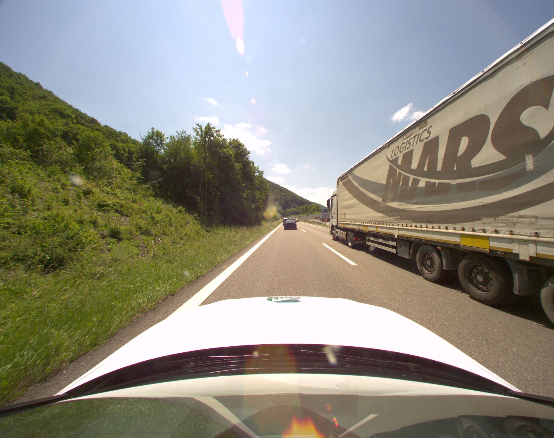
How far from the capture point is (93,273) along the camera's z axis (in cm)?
553

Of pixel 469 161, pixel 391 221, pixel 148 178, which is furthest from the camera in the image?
pixel 148 178

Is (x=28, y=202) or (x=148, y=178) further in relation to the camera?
(x=148, y=178)

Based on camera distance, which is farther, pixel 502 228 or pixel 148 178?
pixel 148 178

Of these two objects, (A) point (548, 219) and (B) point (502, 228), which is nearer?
(A) point (548, 219)

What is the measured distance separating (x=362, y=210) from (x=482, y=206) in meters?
5.42

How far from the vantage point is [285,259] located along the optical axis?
25.4 feet

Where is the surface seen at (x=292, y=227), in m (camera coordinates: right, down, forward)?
(1.69, 1.34, 29.67)

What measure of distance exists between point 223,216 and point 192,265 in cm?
2049

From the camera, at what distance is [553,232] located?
2.63m

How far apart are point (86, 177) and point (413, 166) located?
23.1m

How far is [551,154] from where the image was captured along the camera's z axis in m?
2.61

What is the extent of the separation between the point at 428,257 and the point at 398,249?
1.39m

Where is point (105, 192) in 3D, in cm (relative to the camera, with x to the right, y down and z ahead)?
(-1392, -196, 1645)

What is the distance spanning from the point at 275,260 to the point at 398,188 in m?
4.68

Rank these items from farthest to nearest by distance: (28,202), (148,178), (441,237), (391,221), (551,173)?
(148,178) → (28,202) → (391,221) → (441,237) → (551,173)

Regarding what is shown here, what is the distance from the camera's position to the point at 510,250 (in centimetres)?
313

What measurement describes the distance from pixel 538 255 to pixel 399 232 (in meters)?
3.31

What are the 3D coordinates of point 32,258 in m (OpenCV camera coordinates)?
(-6.50, 1.04, 5.42)

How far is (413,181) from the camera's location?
540 centimetres

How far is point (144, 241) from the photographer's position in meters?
10.1

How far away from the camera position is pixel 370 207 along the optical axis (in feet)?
26.6

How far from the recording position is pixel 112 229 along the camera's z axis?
30.4 ft
